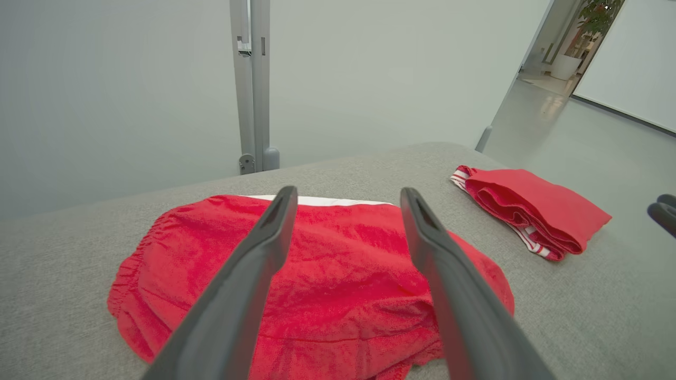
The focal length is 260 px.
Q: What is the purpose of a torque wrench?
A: A torque wrench is used to tighten a fastener to a specified torque.
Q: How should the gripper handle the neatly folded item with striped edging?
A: It should grasp the layers together and lift them gently so that the item does not come undone.
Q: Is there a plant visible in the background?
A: Yes, part of a plant is visible in the upper right of the background.
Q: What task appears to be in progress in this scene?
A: Folding fabric items
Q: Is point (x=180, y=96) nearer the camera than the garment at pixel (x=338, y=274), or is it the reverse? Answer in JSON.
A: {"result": "garment at pixel (x=338, y=274)"}
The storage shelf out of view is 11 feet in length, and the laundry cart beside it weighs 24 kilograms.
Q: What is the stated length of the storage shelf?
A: The storage shelf is stated to be 11 feet in length.
